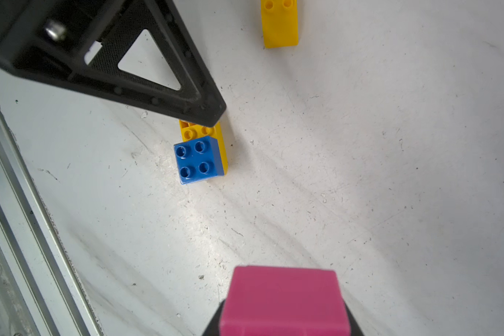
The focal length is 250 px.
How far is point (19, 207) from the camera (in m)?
0.253
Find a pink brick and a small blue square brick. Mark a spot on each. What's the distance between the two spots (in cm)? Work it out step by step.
Pink brick: pixel (284, 320), depth ≈ 6.3 cm
Small blue square brick: pixel (198, 159), depth ≈ 20.2 cm
Gap in the image plane ≈ 8.1 cm
Depth gap = 20.2 - 6.3 = 13.9 cm
Distance = √(gap in the image plane² + depth gap²) = √(8.1² + 13.9²) = 16.1 cm
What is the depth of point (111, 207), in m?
0.246
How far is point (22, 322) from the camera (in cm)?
25.0
